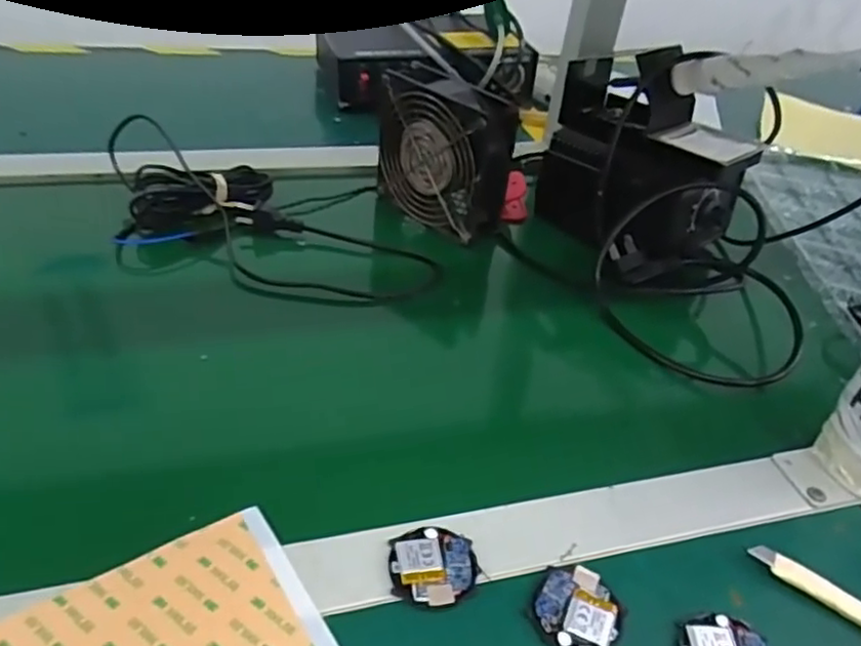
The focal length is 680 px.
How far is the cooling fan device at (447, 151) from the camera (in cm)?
59.5
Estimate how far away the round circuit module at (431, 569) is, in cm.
33.7
